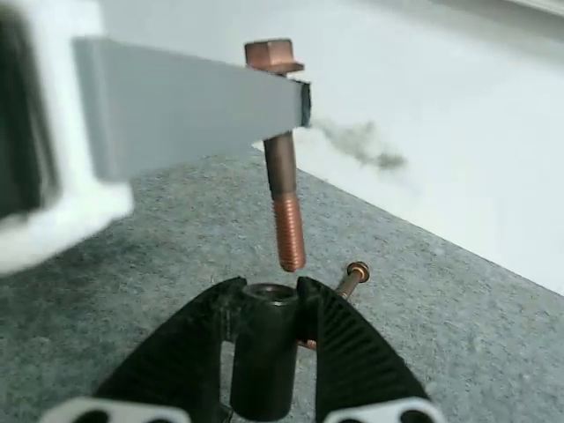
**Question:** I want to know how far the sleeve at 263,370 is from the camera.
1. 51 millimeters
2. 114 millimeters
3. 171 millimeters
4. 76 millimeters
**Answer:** 2. 114 millimeters

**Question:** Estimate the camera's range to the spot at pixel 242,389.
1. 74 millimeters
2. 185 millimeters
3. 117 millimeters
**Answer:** 3. 117 millimeters

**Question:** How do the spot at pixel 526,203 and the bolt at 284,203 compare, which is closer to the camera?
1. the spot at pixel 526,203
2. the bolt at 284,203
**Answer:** 2. the bolt at 284,203

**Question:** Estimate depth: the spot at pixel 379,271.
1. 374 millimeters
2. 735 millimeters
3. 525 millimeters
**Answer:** 1. 374 millimeters

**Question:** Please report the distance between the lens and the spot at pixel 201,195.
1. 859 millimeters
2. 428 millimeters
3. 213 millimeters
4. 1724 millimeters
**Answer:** 2. 428 millimeters

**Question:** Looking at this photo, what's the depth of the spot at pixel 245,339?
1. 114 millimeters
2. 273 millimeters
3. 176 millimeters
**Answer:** 1. 114 millimeters

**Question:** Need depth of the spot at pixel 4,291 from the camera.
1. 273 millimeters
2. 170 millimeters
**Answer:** 1. 273 millimeters

